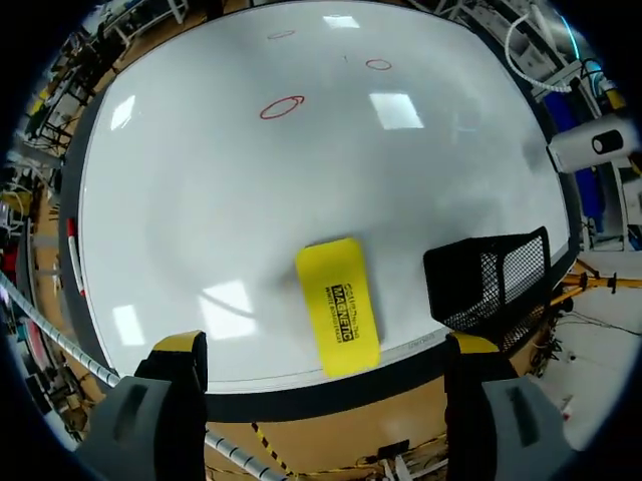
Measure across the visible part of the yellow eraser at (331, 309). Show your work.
Physical span ≈ 4.6 cm
Endpoints: (310, 315), (369, 300)
Apparent span = √((369 - 310)² + (315 - 300)²) = 61 px
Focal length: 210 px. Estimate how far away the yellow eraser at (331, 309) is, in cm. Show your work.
Depth = focal length × physical span / apparent span = 210 × 4.6 / 61 = 15.8 cm
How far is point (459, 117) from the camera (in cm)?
19.5
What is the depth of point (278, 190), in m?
0.18
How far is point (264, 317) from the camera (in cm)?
17.3
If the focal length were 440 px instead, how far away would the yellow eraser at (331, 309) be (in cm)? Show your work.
Depth = focal length × physical span / apparent span = 440 × 4.6 / 61 = 33.2 cm
